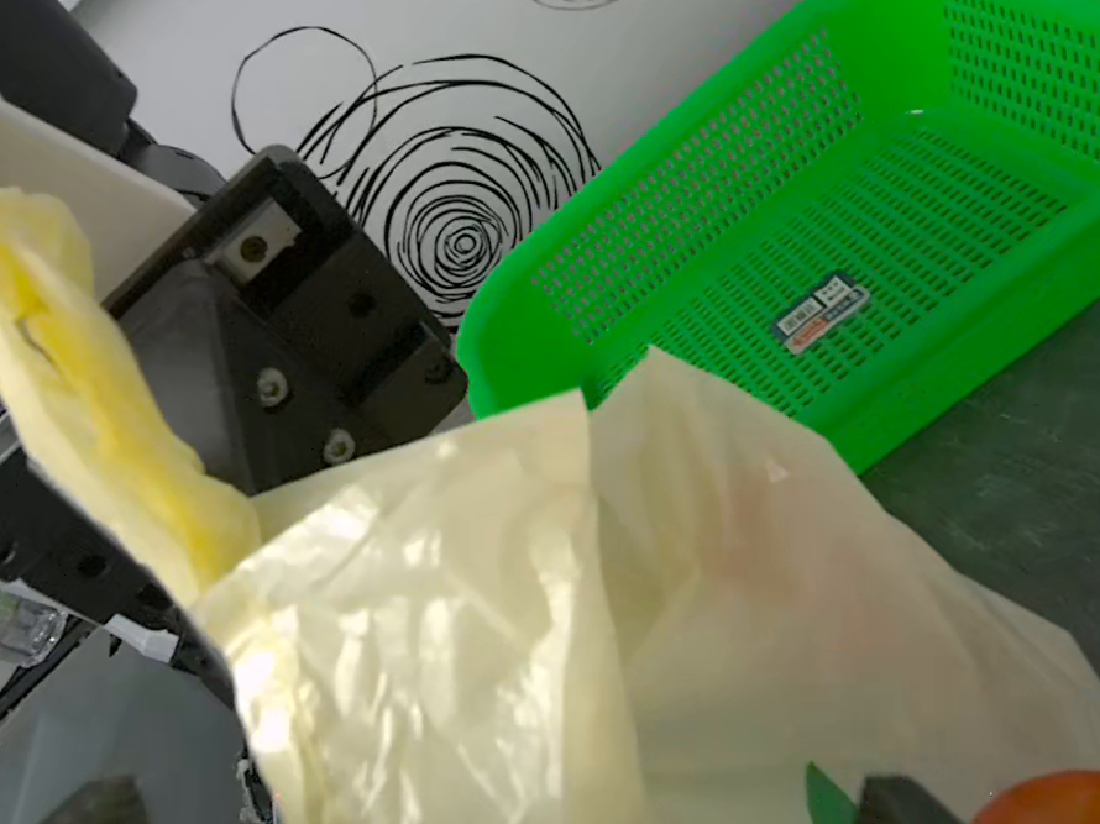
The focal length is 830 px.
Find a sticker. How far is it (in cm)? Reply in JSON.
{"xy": [841, 298], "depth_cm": 50.3}
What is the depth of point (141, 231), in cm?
16.2
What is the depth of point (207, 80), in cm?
65.4
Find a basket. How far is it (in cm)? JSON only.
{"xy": [899, 189], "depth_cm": 52.3}
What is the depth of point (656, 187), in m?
0.560
